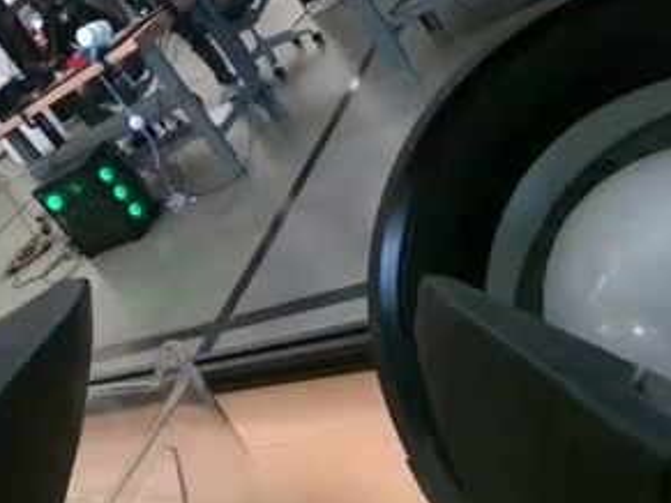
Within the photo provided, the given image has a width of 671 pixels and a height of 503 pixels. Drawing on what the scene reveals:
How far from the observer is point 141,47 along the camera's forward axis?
3256 mm

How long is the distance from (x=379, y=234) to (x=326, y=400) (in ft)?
0.936

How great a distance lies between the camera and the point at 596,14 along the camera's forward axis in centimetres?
14.3

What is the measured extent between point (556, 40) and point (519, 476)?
0.298 feet

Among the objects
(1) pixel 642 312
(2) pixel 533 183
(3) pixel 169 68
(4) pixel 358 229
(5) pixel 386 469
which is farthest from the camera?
(3) pixel 169 68

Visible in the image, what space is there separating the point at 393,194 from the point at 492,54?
1.28 inches

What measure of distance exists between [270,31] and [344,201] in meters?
2.031

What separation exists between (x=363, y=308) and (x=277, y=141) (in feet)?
5.678

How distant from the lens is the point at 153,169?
12.084ft

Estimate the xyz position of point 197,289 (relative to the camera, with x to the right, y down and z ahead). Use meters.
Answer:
(-0.527, 0.144, 2.817)

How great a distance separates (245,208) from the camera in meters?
3.219

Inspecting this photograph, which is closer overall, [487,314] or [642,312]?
[487,314]

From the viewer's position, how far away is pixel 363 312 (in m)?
2.105

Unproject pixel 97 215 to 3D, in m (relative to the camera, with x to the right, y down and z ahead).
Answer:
(-1.205, -0.177, 3.670)

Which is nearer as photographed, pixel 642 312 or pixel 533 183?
pixel 642 312

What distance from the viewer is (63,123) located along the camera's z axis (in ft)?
11.482

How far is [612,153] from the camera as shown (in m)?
0.179

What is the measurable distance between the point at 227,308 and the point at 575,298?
8.132ft

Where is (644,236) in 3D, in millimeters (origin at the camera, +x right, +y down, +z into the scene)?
(51, -3, 138)

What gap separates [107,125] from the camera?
3.460 metres

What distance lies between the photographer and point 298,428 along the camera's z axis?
418 mm

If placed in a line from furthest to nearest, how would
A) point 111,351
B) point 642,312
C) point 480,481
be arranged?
point 111,351, point 642,312, point 480,481
